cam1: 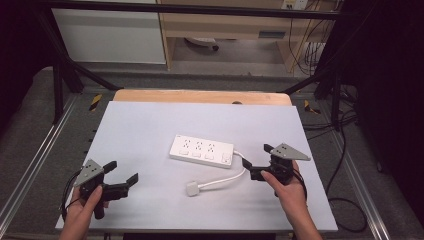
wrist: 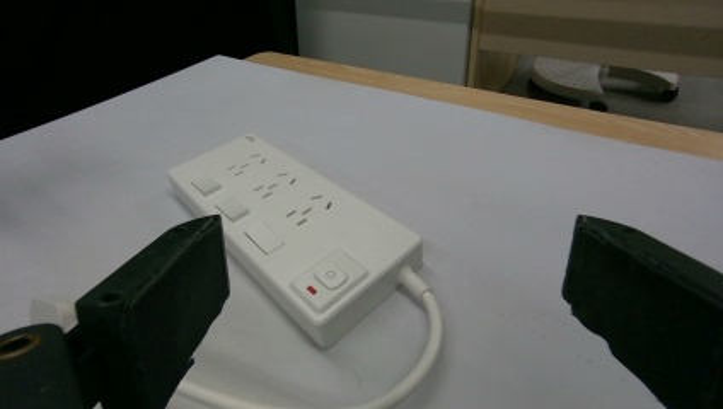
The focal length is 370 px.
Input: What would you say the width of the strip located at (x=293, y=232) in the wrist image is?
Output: 8.7cm
